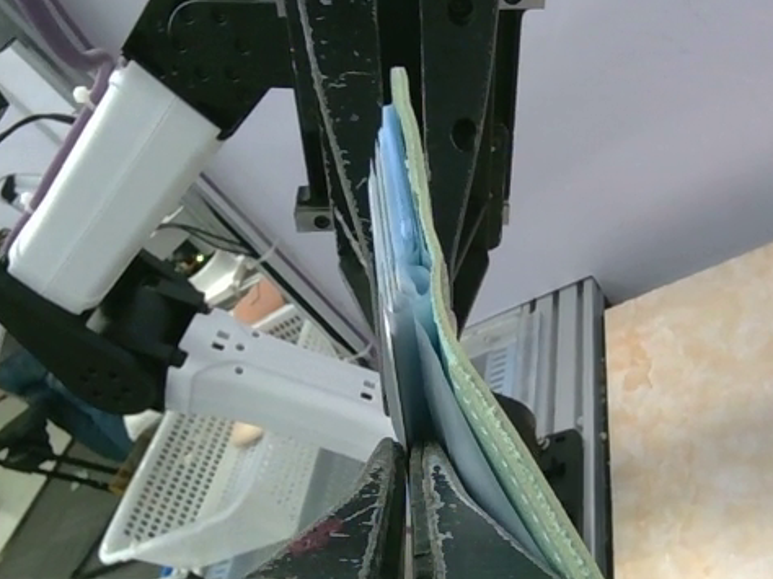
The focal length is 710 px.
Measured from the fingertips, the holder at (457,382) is 2.8 cm away.
